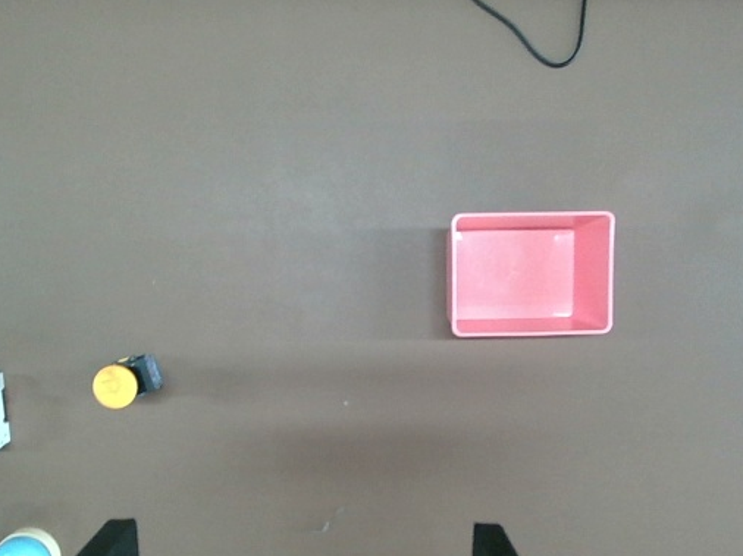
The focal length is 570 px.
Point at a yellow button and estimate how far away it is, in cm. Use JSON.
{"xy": [115, 383], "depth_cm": 48.4}
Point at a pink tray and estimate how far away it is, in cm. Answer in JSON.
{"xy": [529, 270], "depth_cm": 57.1}
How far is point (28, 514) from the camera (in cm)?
59.2
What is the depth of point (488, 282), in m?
0.572
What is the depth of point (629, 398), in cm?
58.3
